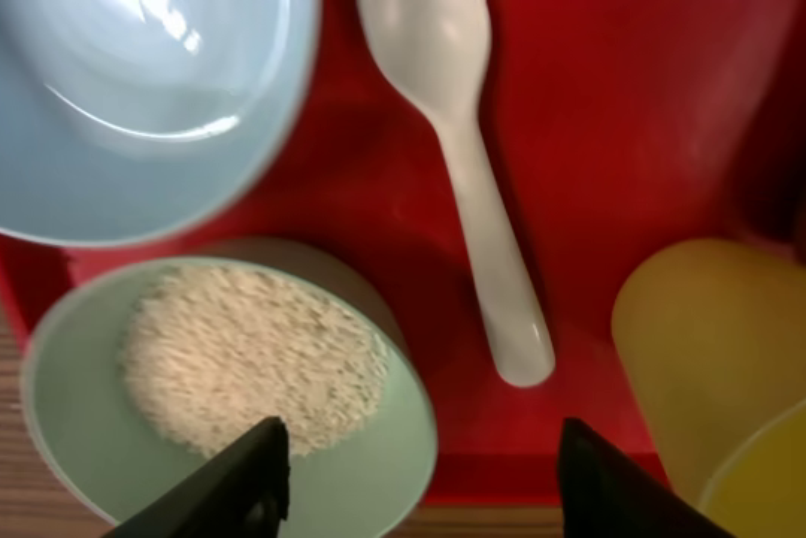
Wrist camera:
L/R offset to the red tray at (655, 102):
Right 7.2 cm
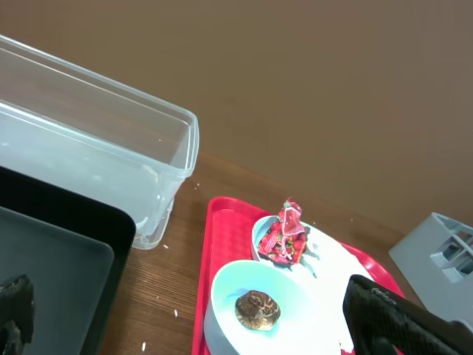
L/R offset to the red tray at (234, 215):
Right 6.1 cm
